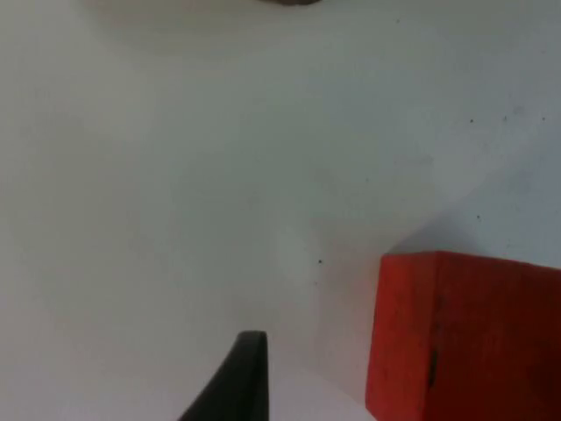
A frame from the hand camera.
1. What's the range from the camera to the spot at (91,90)? Roughly is fine. Tell me briefly.
In this image, the depth of the spot at (91,90) is roughly 18 cm.
2. Can you estimate how far the spot at (378,335) is from the spot at (191,210)? Roughly is fine. Tell me briefly.
Measured point to point, the spot at (191,210) and the spot at (378,335) are 7 cm apart.
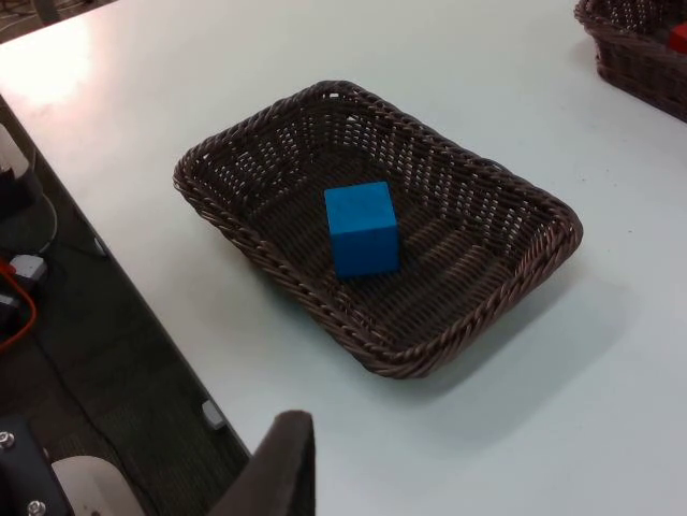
3. What's the range from the camera to the spot at (46,40)? Roughly is fine. Tell me briefly.
In this image, the depth of the spot at (46,40) is roughly 83 cm.
4. Can you estimate how far the spot at (535,398) is from the spot at (94,484)? Roughly is fine. Tell me briefly.
Measured point to point, the spot at (94,484) and the spot at (535,398) are 36 cm apart.
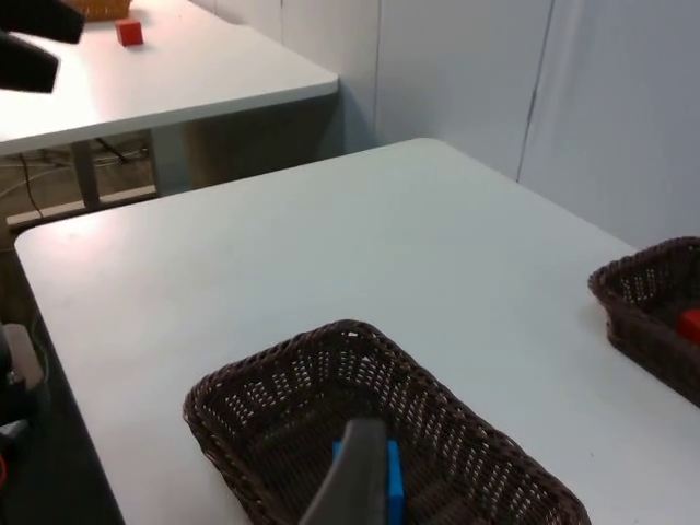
5. What's the range from the camera to the spot at (375,103)? Roughly is fine. Tell me briefly.
In this image, the depth of the spot at (375,103) is roughly 129 cm.
6. Can you estimate how far the spot at (20,123) is from the spot at (68,196)? Roughly is fine. Tell me briefly.
Measured point to point, the spot at (68,196) and the spot at (20,123) are 138 cm apart.
